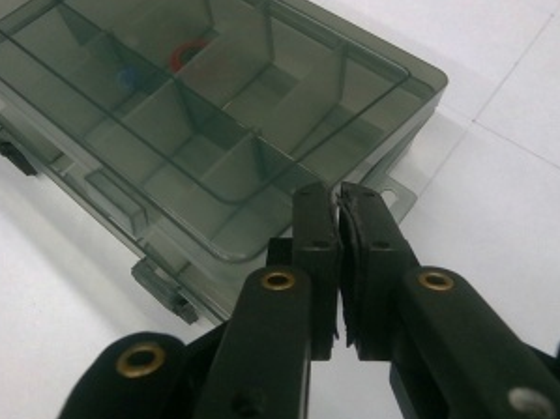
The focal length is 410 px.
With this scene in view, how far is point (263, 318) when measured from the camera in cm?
6.1

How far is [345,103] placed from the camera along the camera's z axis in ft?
0.69

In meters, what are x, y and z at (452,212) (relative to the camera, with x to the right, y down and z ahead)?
(0.083, 0.001, 0.192)

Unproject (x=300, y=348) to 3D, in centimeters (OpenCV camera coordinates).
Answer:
(0.3, 1.9, 5.6)

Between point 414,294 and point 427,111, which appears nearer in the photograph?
point 414,294

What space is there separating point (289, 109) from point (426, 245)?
0.09 m

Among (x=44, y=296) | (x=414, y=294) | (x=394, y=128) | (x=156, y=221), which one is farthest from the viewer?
(x=44, y=296)

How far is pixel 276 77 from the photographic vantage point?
9.00 inches

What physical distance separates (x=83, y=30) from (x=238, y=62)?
0.08 metres

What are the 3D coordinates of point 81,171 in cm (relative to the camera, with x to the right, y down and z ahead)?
(-7.5, -1.5, 15.8)

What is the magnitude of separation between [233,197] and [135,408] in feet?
0.37

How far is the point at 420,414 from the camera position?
6.2 centimetres

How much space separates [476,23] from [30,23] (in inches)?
9.79

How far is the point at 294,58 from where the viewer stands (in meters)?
0.21

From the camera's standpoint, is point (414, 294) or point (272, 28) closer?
point (414, 294)

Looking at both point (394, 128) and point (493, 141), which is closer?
point (394, 128)

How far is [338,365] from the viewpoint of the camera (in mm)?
167

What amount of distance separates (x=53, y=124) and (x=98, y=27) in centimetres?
6.7

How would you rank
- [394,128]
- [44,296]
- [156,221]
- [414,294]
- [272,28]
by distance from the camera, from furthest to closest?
[272,28]
[44,296]
[394,128]
[156,221]
[414,294]

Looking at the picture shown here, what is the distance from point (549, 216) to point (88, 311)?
0.22m

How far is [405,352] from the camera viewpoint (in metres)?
0.07

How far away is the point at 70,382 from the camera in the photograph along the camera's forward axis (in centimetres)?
17.2

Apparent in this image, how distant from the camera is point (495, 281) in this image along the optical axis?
0.18 meters
